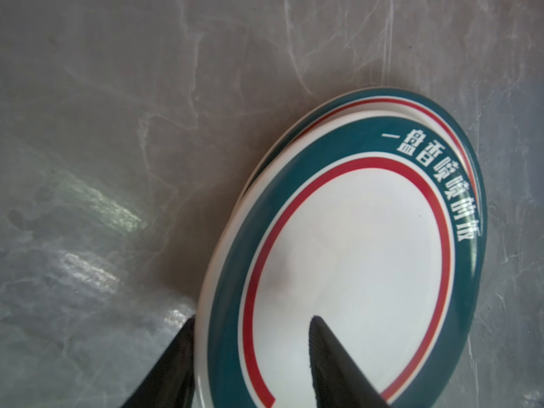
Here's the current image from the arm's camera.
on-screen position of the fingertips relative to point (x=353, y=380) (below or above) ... above
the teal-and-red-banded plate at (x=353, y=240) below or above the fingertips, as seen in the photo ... above
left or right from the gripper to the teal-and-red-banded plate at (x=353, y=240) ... right
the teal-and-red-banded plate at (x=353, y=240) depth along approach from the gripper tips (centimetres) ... 4.3
